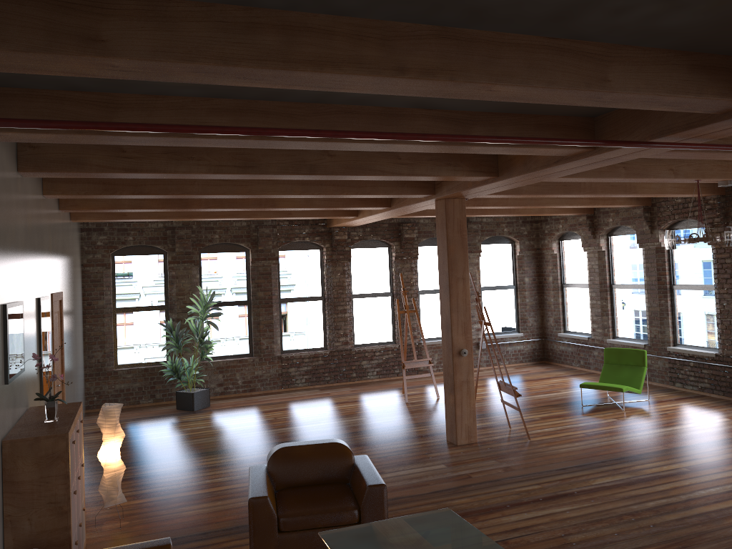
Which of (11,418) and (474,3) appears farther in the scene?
(11,418)

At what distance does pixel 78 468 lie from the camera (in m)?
4.94

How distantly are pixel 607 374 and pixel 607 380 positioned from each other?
10cm

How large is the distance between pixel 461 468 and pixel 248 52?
220 inches

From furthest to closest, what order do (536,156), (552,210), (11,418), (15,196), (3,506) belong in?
1. (552,210)
2. (536,156)
3. (15,196)
4. (11,418)
5. (3,506)

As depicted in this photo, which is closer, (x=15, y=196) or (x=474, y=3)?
(x=474, y=3)

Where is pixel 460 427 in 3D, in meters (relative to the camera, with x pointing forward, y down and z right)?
(7.87, 2.26, 1.18)

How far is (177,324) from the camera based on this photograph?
10.6 meters

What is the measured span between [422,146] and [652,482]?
422 cm

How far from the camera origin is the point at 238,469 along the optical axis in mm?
7286

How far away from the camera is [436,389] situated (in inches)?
424

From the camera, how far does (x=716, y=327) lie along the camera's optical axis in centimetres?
1005

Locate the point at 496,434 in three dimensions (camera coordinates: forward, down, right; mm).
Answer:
(8299, 2477, 1710)

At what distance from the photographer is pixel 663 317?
1089 centimetres

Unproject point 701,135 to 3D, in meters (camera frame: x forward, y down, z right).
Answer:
(4.53, -0.79, 2.40)

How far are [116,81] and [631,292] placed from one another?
1043 cm

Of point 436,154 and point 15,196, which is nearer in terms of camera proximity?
point 15,196

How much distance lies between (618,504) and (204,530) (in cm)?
372

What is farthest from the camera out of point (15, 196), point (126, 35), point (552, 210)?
point (552, 210)

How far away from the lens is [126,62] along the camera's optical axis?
8.55 ft

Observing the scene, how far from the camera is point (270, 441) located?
27.7ft

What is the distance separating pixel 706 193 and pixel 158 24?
9.07m

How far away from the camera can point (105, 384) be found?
11.0 m
